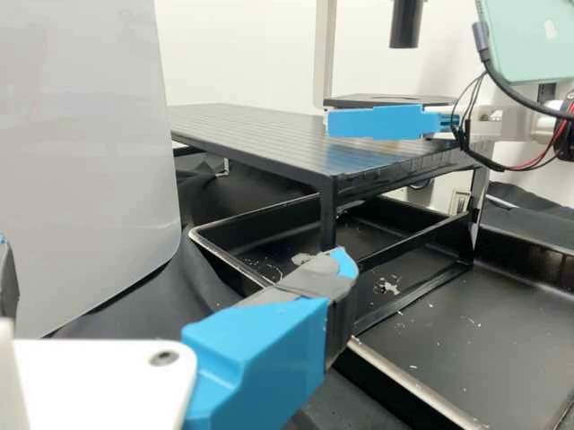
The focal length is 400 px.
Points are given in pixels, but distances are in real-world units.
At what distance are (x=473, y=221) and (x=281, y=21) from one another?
813 mm

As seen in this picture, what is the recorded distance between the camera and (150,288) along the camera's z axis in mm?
414

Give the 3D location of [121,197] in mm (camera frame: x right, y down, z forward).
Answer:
(-159, -18, 392)

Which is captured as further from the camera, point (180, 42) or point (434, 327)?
point (180, 42)

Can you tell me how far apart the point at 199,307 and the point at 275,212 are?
0.665ft

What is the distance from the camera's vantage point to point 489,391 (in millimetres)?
300

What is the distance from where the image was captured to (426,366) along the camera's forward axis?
0.32 m

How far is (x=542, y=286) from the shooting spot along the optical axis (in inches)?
16.91

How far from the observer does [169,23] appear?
1.12 meters

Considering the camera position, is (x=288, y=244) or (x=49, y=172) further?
(x=288, y=244)

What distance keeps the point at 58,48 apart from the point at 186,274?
23.0cm

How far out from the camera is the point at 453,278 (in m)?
0.45

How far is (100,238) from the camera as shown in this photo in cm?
38.0

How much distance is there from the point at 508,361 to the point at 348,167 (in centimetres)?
20.4

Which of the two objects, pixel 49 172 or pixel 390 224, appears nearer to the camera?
pixel 49 172

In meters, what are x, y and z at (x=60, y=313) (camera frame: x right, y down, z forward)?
(-0.197, 0.085, 0.357)

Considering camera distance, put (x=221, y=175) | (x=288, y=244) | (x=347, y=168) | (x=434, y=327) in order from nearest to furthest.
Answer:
(x=347, y=168)
(x=434, y=327)
(x=288, y=244)
(x=221, y=175)

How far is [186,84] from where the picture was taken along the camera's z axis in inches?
46.92

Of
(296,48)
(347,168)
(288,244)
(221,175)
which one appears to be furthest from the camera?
(296,48)

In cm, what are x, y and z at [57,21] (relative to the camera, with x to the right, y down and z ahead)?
(-17.6, -15.1, 31.5)

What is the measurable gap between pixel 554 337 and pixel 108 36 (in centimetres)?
47.0

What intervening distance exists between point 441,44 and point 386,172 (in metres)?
0.59

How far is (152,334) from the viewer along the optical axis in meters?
0.35
